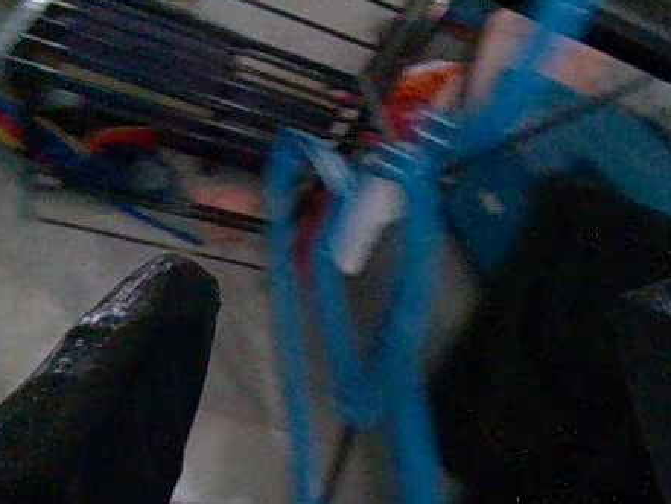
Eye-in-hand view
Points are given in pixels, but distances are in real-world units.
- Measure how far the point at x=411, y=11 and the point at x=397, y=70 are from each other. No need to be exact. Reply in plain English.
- Straight-line distance, the point at x=411, y=11 to the point at x=397, y=70: 87mm.
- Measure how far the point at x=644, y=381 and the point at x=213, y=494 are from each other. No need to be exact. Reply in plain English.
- Straight-line distance, the point at x=644, y=381 to the point at x=213, y=494: 857mm.
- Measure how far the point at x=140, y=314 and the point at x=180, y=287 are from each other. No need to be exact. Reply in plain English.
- Straight-line distance, the point at x=140, y=314 to the point at x=180, y=287: 10mm.
